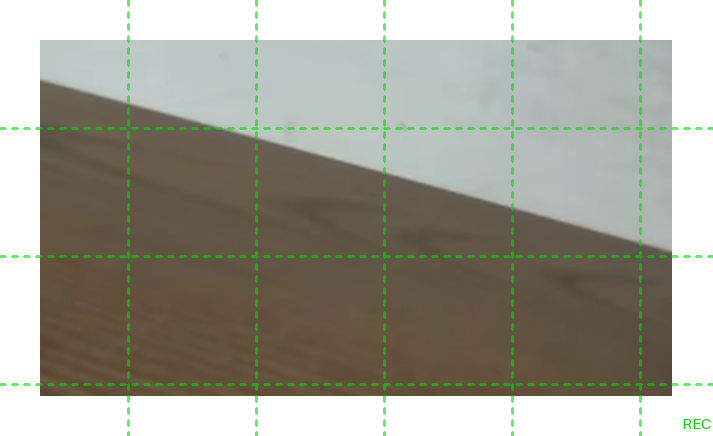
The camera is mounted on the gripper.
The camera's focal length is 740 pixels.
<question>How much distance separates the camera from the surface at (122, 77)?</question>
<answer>The depth of the surface at (122, 77) is 61 cm.</answer>
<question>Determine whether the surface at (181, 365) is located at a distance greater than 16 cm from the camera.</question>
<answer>yes</answer>
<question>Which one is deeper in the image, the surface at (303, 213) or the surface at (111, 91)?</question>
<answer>Between the surface at (111, 91) and the surface at (303, 213), the object deeper in the scene is the surface at (111, 91).</answer>
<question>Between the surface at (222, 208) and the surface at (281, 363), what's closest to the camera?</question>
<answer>Between the surface at (222, 208) and the surface at (281, 363), the one that comes first in depth is the surface at (281, 363).</answer>
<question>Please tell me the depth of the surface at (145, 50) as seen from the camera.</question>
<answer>The z-distance from the camera to the surface at (145, 50) is 60 cm.</answer>
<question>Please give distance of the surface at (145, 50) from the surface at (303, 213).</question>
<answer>A string stretched from the surface at (145, 50) to the surface at (303, 213) would measure 20 cm.</answer>
